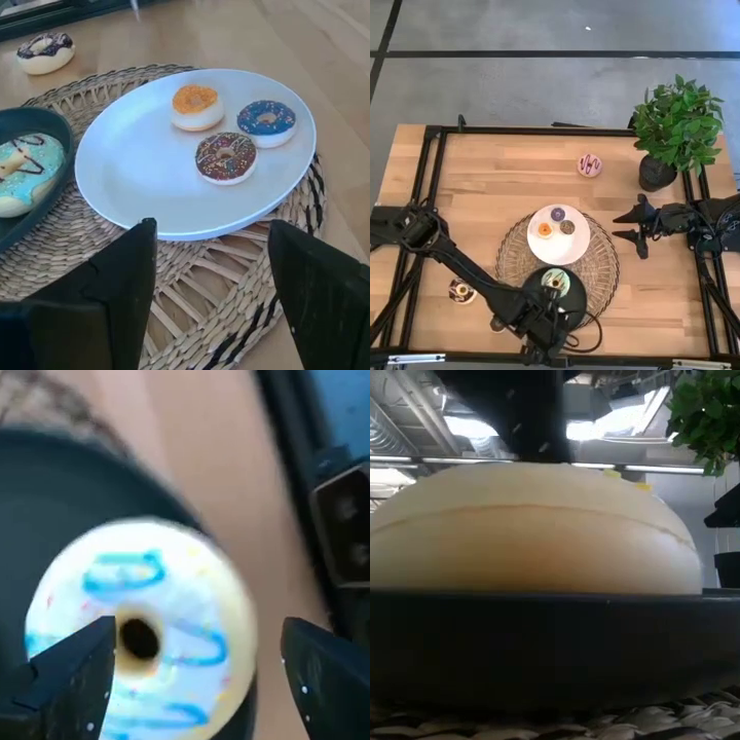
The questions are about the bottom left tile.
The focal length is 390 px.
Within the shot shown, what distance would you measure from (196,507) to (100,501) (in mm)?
40

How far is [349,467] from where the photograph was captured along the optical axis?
0.446 ft

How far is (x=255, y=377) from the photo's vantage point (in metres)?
0.168

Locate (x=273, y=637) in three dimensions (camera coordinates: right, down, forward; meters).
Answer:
(0.036, 0.034, 0.160)

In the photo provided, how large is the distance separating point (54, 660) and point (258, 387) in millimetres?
144

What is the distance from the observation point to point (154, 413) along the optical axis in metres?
0.164

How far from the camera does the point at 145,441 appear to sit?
0.534 feet

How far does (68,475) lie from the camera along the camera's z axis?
0.147 m

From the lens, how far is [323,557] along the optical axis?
6.48 inches

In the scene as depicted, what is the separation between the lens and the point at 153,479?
0.460ft

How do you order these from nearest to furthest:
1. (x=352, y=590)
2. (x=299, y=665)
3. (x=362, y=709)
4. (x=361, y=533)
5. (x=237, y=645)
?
(x=362, y=709), (x=299, y=665), (x=237, y=645), (x=361, y=533), (x=352, y=590)

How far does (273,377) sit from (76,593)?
0.120m

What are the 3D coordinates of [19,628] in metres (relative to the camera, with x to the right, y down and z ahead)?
(-0.064, 0.028, 0.143)

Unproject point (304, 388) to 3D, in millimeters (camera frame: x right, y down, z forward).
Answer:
(49, -68, 162)

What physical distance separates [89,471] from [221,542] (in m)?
0.060

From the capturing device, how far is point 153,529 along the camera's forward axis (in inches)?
4.53

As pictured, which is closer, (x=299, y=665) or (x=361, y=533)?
(x=299, y=665)

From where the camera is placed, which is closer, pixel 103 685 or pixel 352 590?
pixel 103 685

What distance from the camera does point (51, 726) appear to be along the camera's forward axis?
59 mm

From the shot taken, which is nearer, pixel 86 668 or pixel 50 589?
pixel 86 668

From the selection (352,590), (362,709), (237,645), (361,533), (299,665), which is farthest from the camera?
(352,590)

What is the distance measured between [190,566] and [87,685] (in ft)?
0.161

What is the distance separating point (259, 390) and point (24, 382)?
0.098 meters
